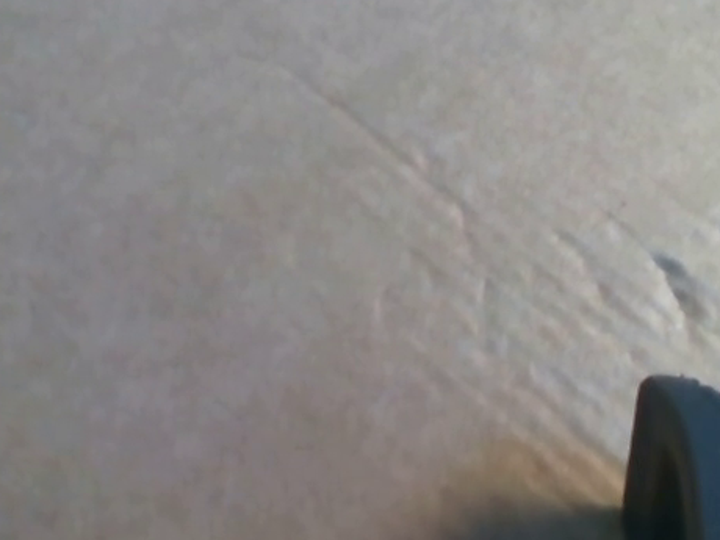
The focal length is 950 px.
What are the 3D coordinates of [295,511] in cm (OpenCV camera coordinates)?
(-0.8, 2.8, 11.2)

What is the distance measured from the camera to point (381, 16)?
0.156 metres

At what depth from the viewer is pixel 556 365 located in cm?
13.0

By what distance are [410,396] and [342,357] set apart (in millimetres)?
10

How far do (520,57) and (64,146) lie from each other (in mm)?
75

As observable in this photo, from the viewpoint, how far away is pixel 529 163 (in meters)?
0.147

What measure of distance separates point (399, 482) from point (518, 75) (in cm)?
7.4

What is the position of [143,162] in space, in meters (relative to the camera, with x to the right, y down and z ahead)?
(-0.030, -0.015, 0.132)

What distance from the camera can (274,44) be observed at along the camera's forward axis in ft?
0.484

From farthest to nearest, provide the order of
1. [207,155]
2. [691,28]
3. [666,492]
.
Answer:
1. [691,28]
2. [207,155]
3. [666,492]

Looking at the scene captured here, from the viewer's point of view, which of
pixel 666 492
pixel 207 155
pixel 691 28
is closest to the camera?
pixel 666 492

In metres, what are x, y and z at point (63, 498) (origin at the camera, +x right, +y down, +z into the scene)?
(-0.033, 0.026, 0.108)

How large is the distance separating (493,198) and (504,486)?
4.4 cm

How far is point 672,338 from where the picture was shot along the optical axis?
13.8 cm

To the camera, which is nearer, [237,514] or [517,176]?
[237,514]

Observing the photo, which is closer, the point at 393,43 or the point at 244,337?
the point at 244,337

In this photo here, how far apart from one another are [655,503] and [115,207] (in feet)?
0.252

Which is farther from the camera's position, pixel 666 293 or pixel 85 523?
pixel 666 293

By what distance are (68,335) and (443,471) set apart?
0.049 meters

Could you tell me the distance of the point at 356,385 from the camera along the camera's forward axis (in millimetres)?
121

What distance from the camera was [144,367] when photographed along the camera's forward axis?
4.60 inches

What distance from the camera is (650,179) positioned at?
0.498ft

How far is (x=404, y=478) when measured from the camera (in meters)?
0.117
